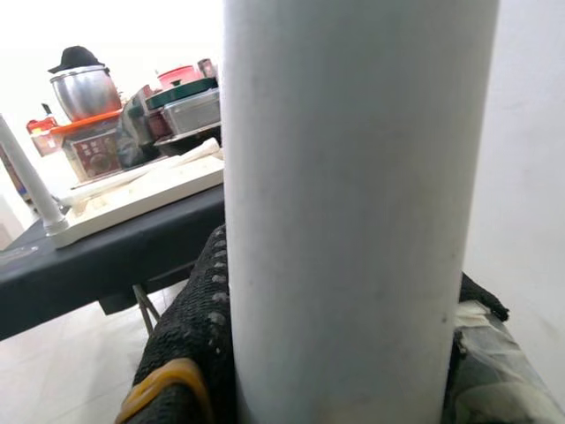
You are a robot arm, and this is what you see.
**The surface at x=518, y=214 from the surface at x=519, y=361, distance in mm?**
449

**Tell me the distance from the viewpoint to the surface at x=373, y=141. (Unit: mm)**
51

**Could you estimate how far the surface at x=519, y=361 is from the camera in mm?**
61

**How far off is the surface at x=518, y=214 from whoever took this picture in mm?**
434

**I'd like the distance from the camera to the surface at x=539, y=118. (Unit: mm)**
375

